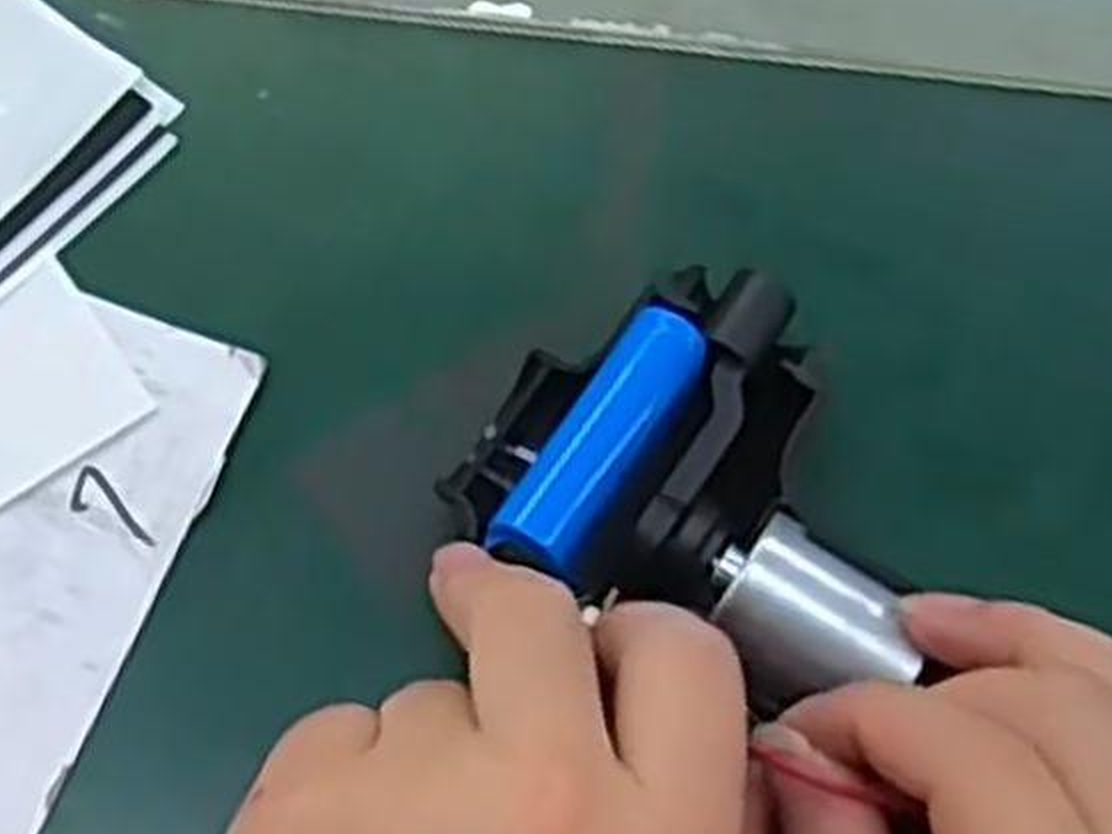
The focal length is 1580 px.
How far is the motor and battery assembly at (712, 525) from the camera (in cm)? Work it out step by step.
Edges: (655, 281), (820, 694)
Real size ~ 10.1 cm
Size in the image = sqrt((820 - 655)**2 + (694 - 281)**2) = 445 px
Distance from the camera = focal length * real size / size in the image = 1580 * 10.1 / 445 = 35.9 cm
